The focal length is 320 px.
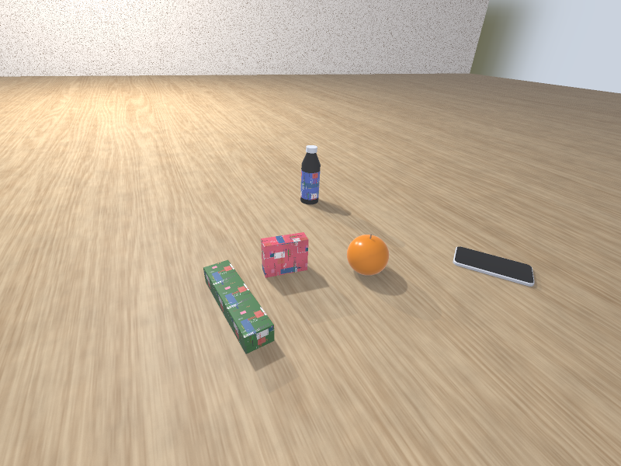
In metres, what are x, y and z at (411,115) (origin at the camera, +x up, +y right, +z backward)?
(0.757, 0.652, -2.058)

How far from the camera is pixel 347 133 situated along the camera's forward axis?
5.234 feet

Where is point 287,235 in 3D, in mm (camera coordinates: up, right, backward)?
(-5, -45, -624)

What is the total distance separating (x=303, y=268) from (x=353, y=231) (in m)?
0.205

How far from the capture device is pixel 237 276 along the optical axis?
572 mm

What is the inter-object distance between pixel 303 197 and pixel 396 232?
0.910ft

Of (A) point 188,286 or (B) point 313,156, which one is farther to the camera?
(B) point 313,156

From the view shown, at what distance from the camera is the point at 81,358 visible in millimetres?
461

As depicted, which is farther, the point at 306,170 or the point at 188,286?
the point at 306,170

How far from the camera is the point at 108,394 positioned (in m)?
0.417

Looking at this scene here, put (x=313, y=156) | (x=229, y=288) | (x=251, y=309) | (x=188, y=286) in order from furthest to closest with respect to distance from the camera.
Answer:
1. (x=313, y=156)
2. (x=188, y=286)
3. (x=229, y=288)
4. (x=251, y=309)

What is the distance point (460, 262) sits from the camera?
0.687 metres

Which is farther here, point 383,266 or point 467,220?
point 467,220

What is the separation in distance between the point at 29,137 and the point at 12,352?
1.276 metres

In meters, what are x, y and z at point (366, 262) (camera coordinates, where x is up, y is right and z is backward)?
(-0.055, 0.105, -0.605)

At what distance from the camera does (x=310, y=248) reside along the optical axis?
28.40 inches

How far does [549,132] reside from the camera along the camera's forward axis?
180.2 cm

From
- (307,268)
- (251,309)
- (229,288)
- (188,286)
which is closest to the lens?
(251,309)

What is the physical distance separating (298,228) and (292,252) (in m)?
0.183

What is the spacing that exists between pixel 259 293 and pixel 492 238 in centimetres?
59.1

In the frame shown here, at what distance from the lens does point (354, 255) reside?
0.615 metres

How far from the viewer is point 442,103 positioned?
2495 mm

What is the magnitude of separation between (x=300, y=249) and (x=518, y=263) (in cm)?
47.5
